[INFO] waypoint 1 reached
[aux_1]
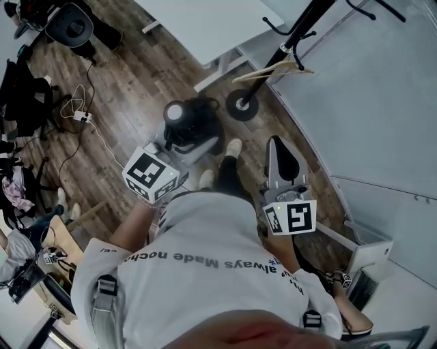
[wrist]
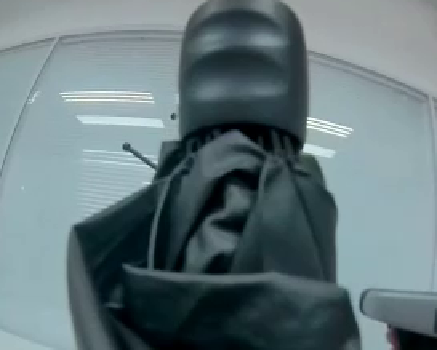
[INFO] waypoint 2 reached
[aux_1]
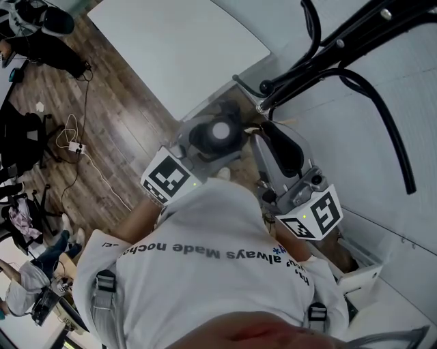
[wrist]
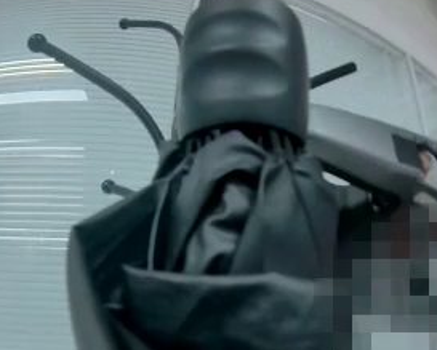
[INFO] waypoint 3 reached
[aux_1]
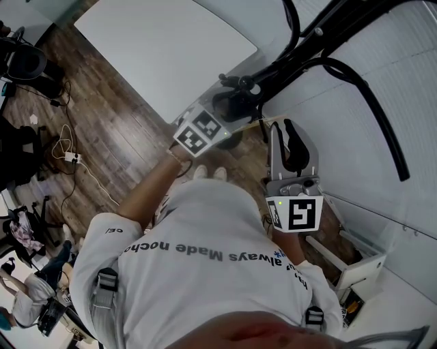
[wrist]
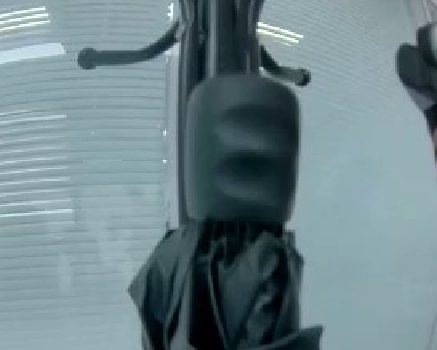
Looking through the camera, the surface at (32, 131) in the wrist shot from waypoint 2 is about 2.4 feet away.
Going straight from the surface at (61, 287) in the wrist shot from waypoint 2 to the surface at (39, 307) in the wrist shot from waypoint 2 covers 0.3 feet.
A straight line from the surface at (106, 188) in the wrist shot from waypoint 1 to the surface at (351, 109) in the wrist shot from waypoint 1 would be 4.9 feet long.
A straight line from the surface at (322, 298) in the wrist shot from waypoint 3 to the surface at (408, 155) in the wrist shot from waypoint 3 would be 2.5 feet long.
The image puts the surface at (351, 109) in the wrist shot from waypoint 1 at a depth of 4.8 feet.
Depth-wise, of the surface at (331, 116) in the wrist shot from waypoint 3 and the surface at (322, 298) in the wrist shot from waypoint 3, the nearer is the surface at (322, 298) in the wrist shot from waypoint 3.
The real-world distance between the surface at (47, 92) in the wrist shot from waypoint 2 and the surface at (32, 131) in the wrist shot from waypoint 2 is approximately 0.5 feet.
